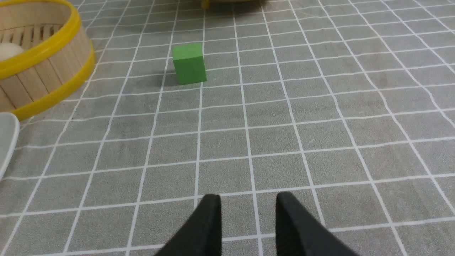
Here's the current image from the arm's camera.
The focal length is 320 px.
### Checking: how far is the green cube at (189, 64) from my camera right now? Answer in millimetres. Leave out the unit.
393

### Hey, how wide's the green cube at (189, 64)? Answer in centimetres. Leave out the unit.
3.7

